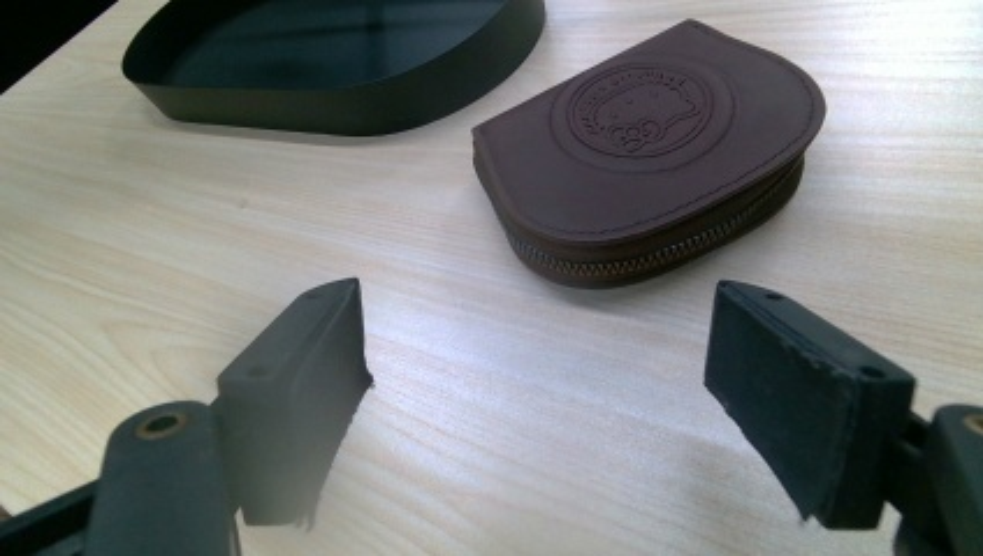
Does the brown leather pouch fit in 50 mm of space side to side?
1) No
2) Yes
1)
Is it the black oval tray or the brown leather pouch that's closer to the camera?
1) the brown leather pouch
2) the black oval tray
1)
